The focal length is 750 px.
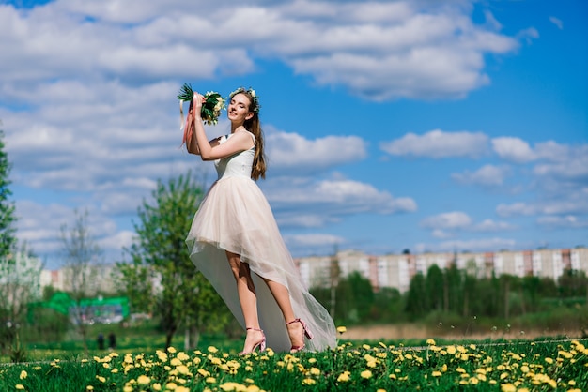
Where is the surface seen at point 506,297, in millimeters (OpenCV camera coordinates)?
(9441, 4522, 33125)

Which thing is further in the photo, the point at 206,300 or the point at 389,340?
the point at 206,300

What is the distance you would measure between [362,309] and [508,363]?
40343 millimetres

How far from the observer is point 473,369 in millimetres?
5598

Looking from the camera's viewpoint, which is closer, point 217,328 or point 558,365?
point 558,365

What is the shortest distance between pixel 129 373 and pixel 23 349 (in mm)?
4979

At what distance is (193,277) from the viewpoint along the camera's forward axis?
2733 cm

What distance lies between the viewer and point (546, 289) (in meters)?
33.2

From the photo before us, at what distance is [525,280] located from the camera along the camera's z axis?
36.4 meters

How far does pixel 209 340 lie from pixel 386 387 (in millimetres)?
39900

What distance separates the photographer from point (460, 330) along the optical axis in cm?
2123

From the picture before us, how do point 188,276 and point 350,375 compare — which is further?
point 188,276

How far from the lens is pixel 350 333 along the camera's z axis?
30328mm

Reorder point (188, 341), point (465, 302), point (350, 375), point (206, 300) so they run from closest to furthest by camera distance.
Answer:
point (350, 375) < point (206, 300) < point (188, 341) < point (465, 302)

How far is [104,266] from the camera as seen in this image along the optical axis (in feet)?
105

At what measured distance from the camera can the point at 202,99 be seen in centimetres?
757

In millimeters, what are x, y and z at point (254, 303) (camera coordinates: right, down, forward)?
(-395, 1063, 7379)

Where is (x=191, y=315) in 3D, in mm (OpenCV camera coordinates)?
(-3729, 4342, 27062)

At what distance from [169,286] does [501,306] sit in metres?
18.0

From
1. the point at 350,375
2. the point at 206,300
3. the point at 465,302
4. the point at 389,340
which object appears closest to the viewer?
the point at 350,375

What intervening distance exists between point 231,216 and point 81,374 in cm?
234

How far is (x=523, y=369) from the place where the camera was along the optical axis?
17.1ft

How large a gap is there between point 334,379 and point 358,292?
44820 mm
